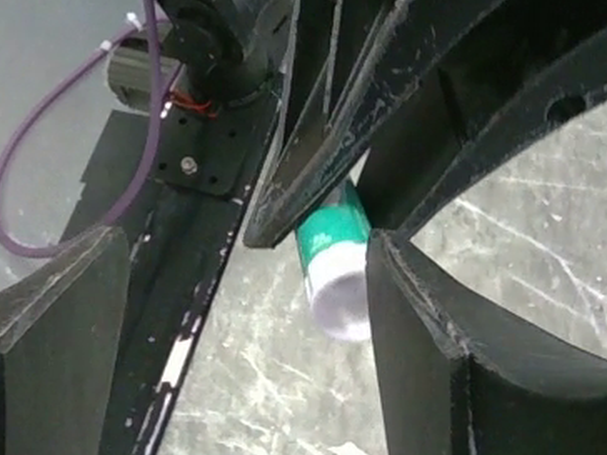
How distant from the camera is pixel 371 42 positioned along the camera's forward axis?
0.181 m

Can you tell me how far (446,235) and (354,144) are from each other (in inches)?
13.90

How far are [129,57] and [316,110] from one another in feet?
1.373

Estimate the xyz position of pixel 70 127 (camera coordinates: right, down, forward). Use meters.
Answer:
(-0.183, -0.078, 0.554)

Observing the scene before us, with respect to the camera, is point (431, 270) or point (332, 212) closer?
point (431, 270)

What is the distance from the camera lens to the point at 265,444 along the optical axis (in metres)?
0.465

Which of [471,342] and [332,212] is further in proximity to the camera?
[332,212]

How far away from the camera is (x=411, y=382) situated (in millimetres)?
109

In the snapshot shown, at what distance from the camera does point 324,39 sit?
0.648ft

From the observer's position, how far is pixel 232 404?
47.5cm

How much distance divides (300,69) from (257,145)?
341 millimetres

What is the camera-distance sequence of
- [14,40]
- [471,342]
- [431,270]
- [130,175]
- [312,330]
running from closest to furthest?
[471,342] → [431,270] → [312,330] → [130,175] → [14,40]

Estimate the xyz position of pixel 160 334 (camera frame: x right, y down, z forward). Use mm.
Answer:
(-97, 71, 492)

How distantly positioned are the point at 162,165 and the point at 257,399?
182 mm

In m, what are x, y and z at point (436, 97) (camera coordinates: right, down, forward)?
(0.034, -0.034, 0.186)

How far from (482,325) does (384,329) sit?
3.8 centimetres

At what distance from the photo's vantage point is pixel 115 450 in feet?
1.528

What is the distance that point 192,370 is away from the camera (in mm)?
484

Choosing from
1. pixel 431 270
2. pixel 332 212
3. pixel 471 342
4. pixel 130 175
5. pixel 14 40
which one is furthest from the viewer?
pixel 14 40

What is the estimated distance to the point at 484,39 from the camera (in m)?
0.175

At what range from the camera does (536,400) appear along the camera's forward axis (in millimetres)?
58

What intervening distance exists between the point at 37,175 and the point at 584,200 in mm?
400

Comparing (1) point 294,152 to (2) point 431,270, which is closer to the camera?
(2) point 431,270
